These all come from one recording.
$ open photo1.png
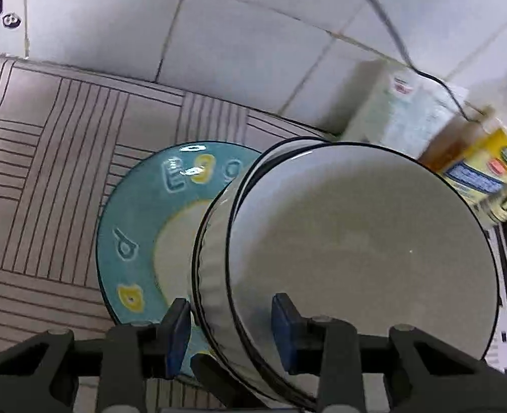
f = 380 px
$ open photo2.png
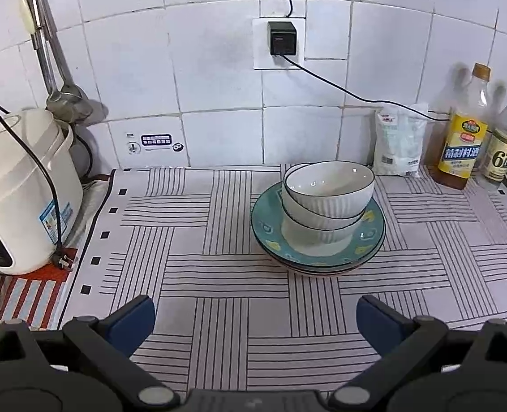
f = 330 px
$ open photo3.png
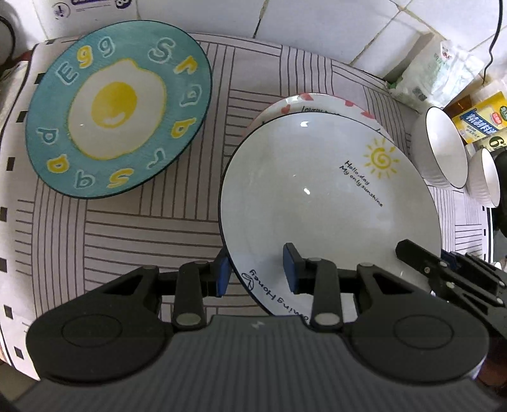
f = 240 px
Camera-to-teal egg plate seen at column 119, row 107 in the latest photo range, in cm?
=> 20.2 cm
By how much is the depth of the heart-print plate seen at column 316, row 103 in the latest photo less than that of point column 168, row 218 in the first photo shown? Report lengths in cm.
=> 9.0 cm
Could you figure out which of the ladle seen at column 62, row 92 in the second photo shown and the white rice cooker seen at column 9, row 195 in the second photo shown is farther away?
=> the ladle
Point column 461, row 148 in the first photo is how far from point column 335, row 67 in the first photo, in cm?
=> 21.2 cm
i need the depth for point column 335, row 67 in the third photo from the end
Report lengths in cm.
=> 37.8 cm
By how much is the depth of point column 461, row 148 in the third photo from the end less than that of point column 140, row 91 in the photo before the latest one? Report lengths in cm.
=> 11.9 cm
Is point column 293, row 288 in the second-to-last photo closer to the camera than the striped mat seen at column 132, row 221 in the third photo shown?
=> no
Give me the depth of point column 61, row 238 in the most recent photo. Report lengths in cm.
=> 16.9 cm
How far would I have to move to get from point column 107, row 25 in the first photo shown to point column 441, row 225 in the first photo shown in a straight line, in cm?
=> 32.7 cm
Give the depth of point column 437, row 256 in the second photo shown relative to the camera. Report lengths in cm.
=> 50.3 cm
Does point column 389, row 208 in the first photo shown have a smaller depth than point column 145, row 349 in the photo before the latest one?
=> yes
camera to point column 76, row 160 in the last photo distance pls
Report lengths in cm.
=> 18.0 cm
